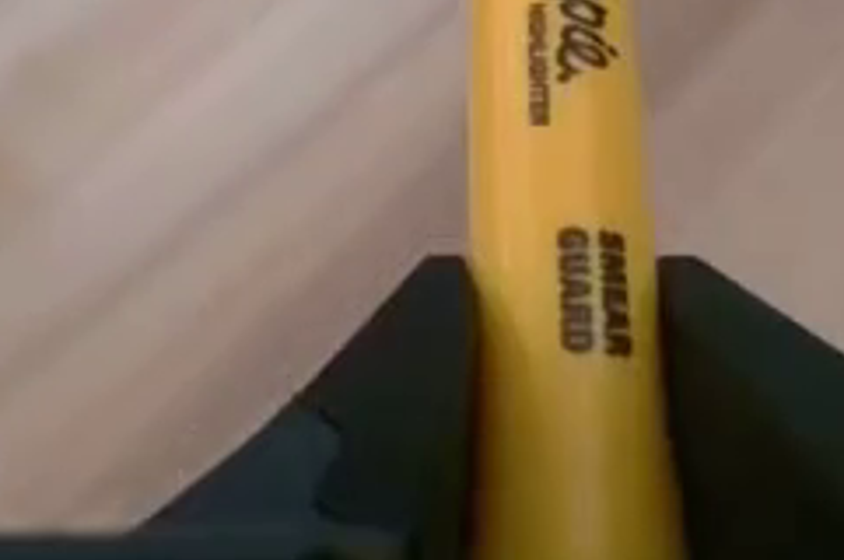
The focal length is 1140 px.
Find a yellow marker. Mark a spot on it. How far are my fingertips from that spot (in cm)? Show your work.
Where the fingertips would meet: pixel (573, 321), depth ≈ 11.0 cm
Yellow marker: pixel (579, 533), depth ≈ 8.4 cm
Ahead = object depth − fingertip depth = 8.4 − 11.0 = -2.6 cm
Right of the fingertips ≈ -0.2 cm
Down from the fingertips ≈ 1.1 cm
Total distance = √(ahead² + right² + down²) = √((-2.6)² + (-0.2)² + 1.1²) = 2.8 cm
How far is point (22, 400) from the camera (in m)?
0.189
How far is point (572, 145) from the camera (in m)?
0.102
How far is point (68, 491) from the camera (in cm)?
17.7
